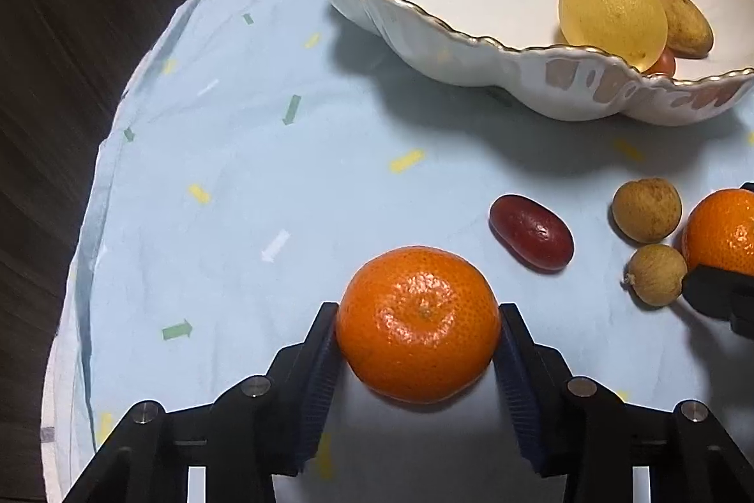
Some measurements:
Input: For the mandarin at (417, 328), is its width over 6 cm? (Y/N)
Output: N.
Input: how far between the mandarin at (417, 328) and the yellow fruit at (608, 7)
Use cm.
Output: ~15.3 cm.
Input: Which of the mandarin at (417, 328) and the light blue cloth is at the greater distance from the camera?
Output: The light blue cloth.
Input: how far apart the light blue cloth at (247, 184) and the brown fruit at (654, 273)
Use cm.
Output: ~16.2 cm.
